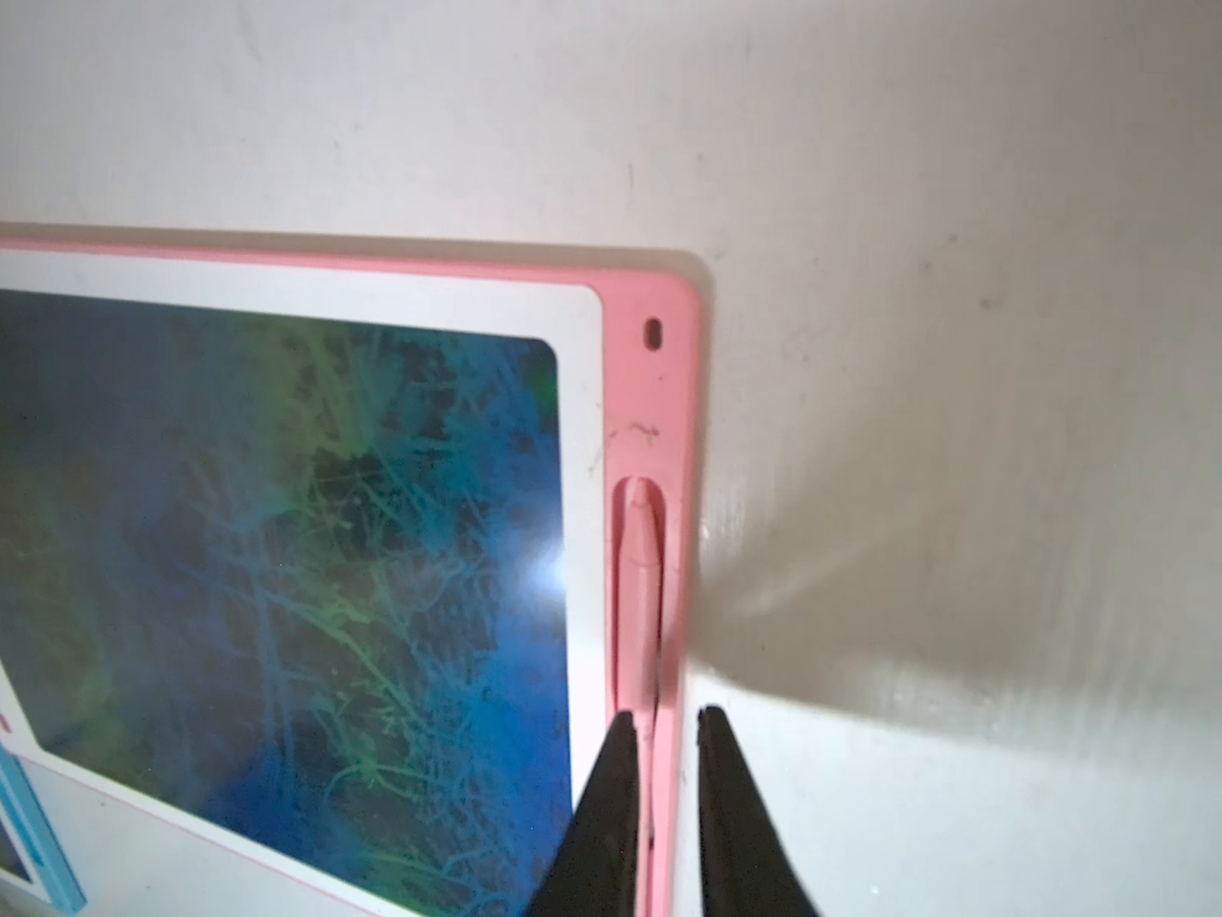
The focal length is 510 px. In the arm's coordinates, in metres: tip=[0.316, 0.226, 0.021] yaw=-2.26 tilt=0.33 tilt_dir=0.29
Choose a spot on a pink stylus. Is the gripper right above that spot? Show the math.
Pink stylus: at (640, 573)
Where the gripper would land: (673, 701)
Error right in the image ≈ -0.006 m
Error up in the image ≈ 0.028 m
Image right, in the arm's axes = (cos(yaw), sin(yaw)) = (cos(-2.26), sin(-2.26)) = (-0.636, -0.772)
Image up, in the arm's axes = (-sin(yaw), cos(yaw)) = (0.772, -0.636)
Move = error right * image right + error up * image up = -0.006 * (-0.636, -0.772) + 0.028 * (0.772, -0.636) = (0.025, -0.013) m
Goal = tip + move = (0.316, 0.226) + (0.025, -0.013) = (0.341, 0.213) m
Length of the move = sqrt(0.025^2 + (-0.013)^2) = 0.028 m
Lined up (within 0.02 m)? 0.028 >= 0.02, so no
